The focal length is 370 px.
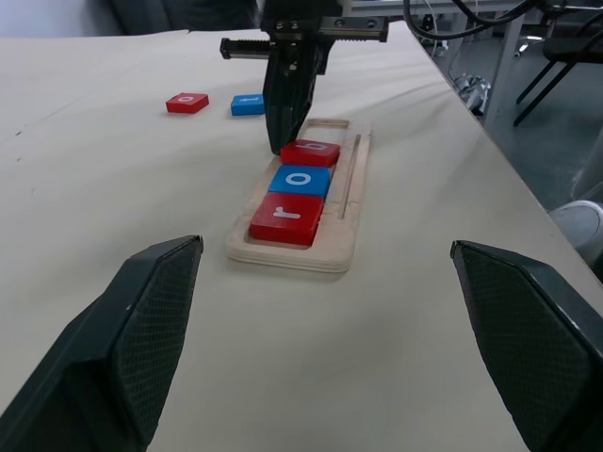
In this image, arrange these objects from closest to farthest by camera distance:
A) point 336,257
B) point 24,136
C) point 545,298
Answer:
point 545,298, point 336,257, point 24,136

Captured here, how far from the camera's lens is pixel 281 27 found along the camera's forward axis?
20.3 cm

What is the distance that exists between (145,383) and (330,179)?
0.475 feet

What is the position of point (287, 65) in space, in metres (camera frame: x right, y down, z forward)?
(-0.007, -0.092, 0.205)

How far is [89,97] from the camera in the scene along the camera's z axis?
360 millimetres

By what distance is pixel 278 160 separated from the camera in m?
0.21

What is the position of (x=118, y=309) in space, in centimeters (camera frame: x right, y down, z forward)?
(-3.0, 1.3, 6.1)

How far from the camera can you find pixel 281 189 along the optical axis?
0.18 m

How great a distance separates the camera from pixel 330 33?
20.1 centimetres

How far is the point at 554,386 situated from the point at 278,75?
19.0cm

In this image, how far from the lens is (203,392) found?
0.299 feet

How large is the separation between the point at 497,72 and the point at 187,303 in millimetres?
1433

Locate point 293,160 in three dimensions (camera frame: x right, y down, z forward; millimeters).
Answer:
(-4, -38, 205)

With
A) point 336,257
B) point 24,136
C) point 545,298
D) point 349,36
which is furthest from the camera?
point 24,136

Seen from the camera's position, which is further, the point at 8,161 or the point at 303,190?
the point at 8,161

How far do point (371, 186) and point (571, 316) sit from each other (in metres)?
0.14

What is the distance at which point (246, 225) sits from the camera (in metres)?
0.16

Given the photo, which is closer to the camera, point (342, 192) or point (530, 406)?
point (530, 406)

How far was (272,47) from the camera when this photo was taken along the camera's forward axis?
20.7cm

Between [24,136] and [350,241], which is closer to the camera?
[350,241]

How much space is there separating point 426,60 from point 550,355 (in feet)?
1.37

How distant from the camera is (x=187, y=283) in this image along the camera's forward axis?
0.285ft

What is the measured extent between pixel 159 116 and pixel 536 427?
0.32 meters
